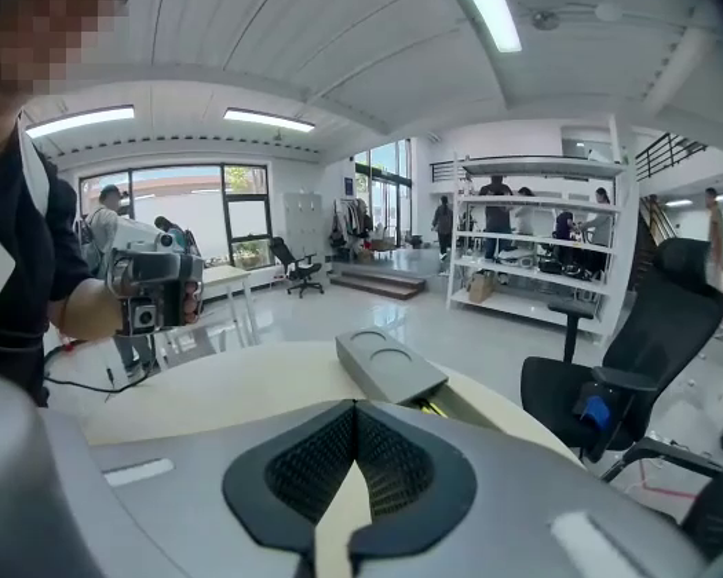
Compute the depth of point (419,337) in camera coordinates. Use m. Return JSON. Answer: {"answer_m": 2.076}
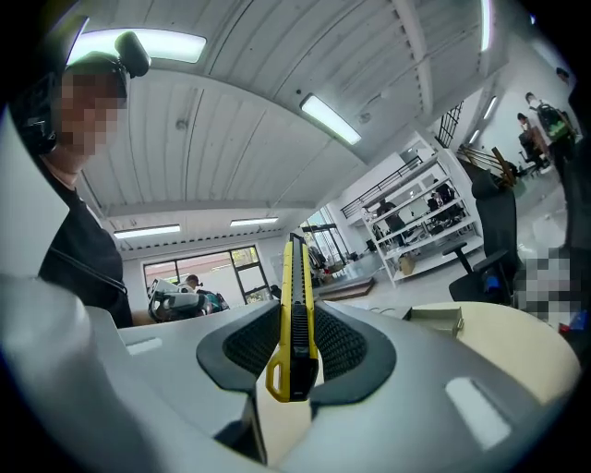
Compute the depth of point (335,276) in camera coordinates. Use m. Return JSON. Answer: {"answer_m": 5.643}
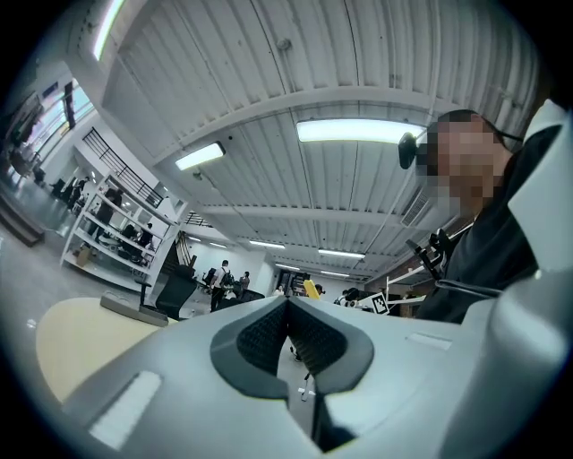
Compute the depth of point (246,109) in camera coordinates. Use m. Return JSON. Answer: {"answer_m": 1.135}
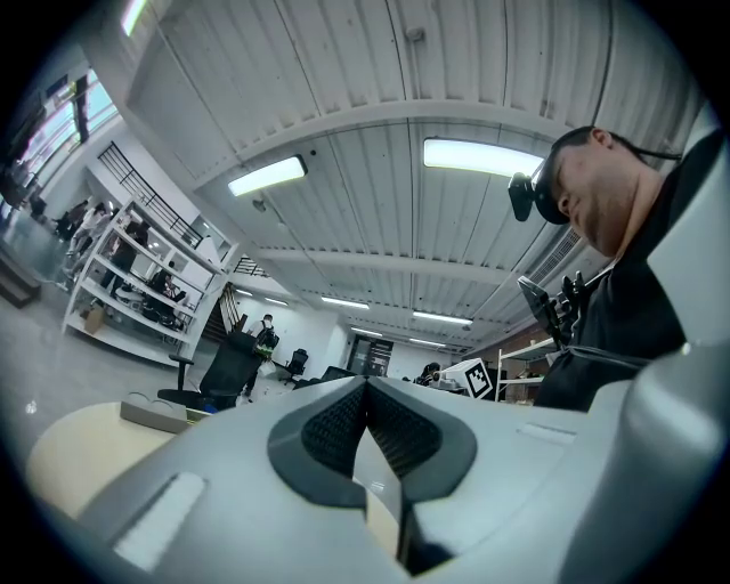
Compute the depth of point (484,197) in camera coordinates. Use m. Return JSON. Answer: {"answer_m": 1.381}
